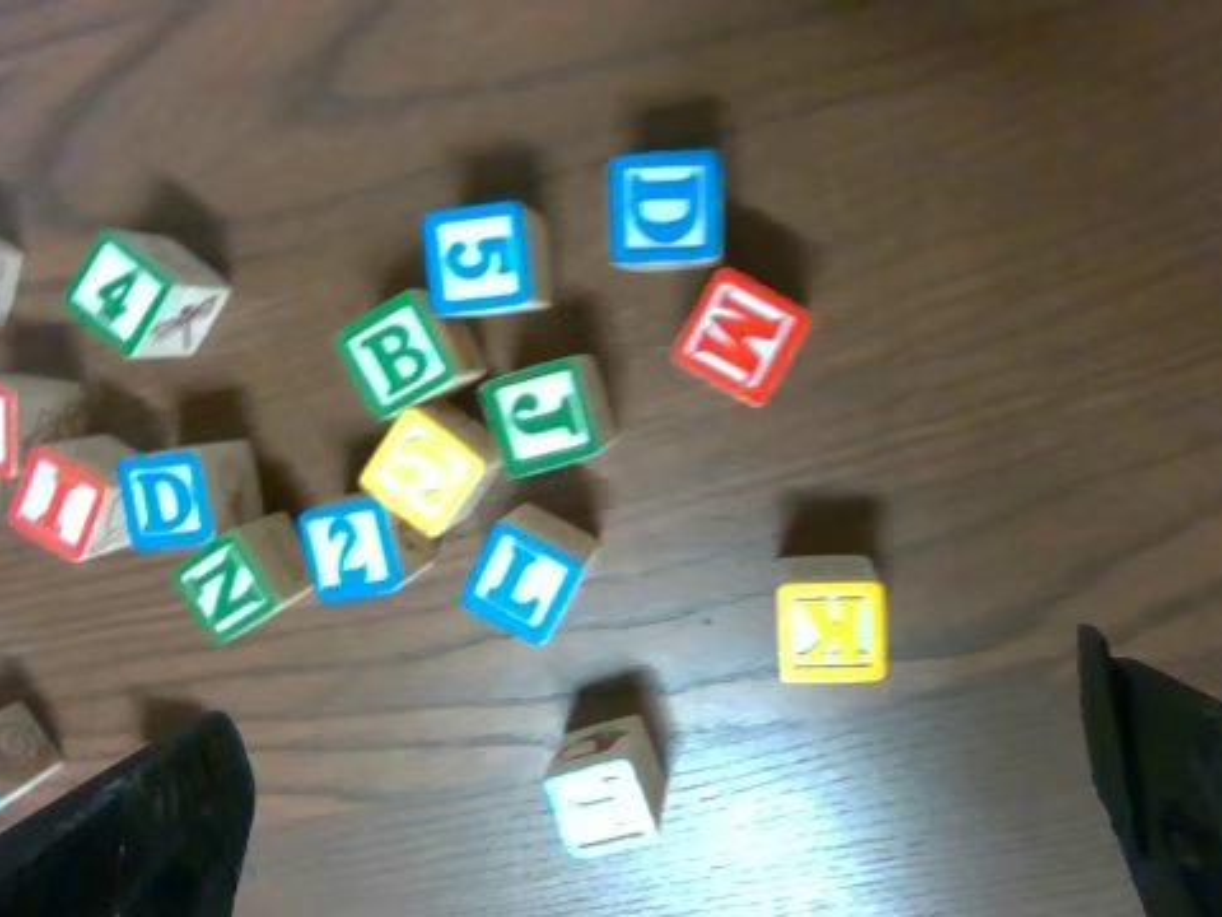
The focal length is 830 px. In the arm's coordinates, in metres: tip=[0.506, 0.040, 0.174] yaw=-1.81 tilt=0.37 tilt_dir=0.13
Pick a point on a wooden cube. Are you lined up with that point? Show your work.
Wooden cube: at (607, 778)
Spot straight below the gripper: (718, 514)
Error right in the picture ≈ -0.032 m
Error up in the picture ≈ -0.080 m
Picture right, in the arm's axes = (cos(yaw), sin(yaw)) = (cos(-1.81), sin(-1.81)) = (-0.237, -0.972)
Picture up, in the arm's axes = (-sin(yaw), cos(yaw)) = (0.972, -0.237)
Move = error right * picture right + error up * picture up = -0.032 * (-0.237, -0.972) + (-0.080) * (0.972, -0.237) = (-0.070, 0.050) m
Target = tip + move = (0.506, 0.040) + (-0.070, 0.050) = (0.436, 0.090) m
Distance to move = sqrt((-0.070)^2 + 0.050^2) = 0.086 m
Lined up (within 0.02 m)? 0.086 >= 0.02, so no
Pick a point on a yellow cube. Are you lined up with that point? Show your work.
Yellow cube: at (431, 469)
Spot straight below the gripper: (718, 514)
Error right in the picture ≈ -0.085 m
Error up in the picture ≈ 0.016 m
Picture right, in the arm's axes = (cos(yaw), sin(yaw)) = (cos(-1.81), sin(-1.81)) = (-0.237, -0.972)
Picture up, in the arm's axes = (-sin(yaw), cos(yaw)) = (0.972, -0.237)
Move = error right * picture right + error up * picture up = -0.085 * (-0.237, -0.972) + 0.016 * (0.972, -0.237) = (0.036, 0.079) m
Target = tip + move = (0.506, 0.040) + (0.036, 0.079) = (0.542, 0.119) m
Distance to move = sqrt(0.036^2 + 0.079^2) = 0.087 m
Lined up (within 0.02 m)? 0.087 >= 0.02, so no
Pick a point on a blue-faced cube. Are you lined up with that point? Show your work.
Blue-faced cube: at (663, 182)
Spot straight below the gripper: (718, 514)
Error right in the picture ≈ -0.015 m
Error up in the picture ≈ 0.099 m
Picture right, in the arm's axes = (cos(yaw), sin(yaw)) = (cos(-1.81), sin(-1.81)) = (-0.237, -0.972)
Picture up, in the arm's axes = (-sin(yaw), cos(yaw)) = (0.972, -0.237)
Move = error right * picture right + error up * picture up = -0.015 * (-0.237, -0.972) + 0.099 * (0.972, -0.237) = (0.100, -0.009) m
Target = tip + move = (0.506, 0.040) + (0.100, -0.009) = (0.606, 0.031) m
Distance to move = sqrt(0.100^2 + (-0.009)^2) = 0.100 m
Lined up (within 0.02 m)? 0.100 >= 0.02, so no
